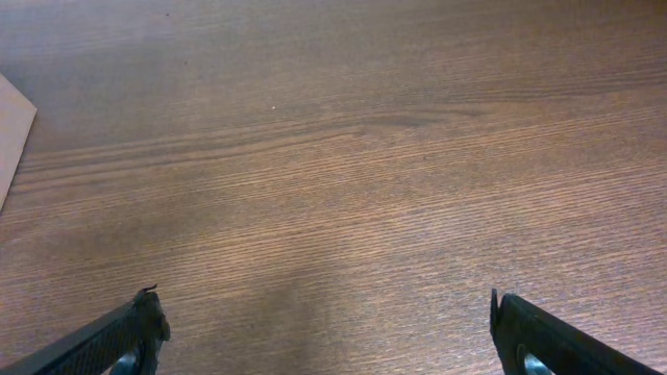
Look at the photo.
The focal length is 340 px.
Give an estimate of the distance between the surface at (589, 217) and the surface at (71, 64). Roughly is fine.
447 mm

Range to the surface at (258, 316)? Roughly is fine.
188 mm

Distance from camera to the surface at (634, 267): does it exceed 89 mm? Write 1 for yes and 0 for no.
1

Is the surface at (566, 231) further away from the camera than the surface at (145, 19)? Write 1 for yes and 0 for no.
0

Give me the depth of the surface at (71, 64). Roughly is fine.
319 mm

Distance, the surface at (376, 42) to the surface at (566, 231)? Roughly is fine.
226 mm

Of the surface at (589, 217) and the surface at (376, 42), is the latter farther from the camera? Write 1 for yes and 0 for no.
1

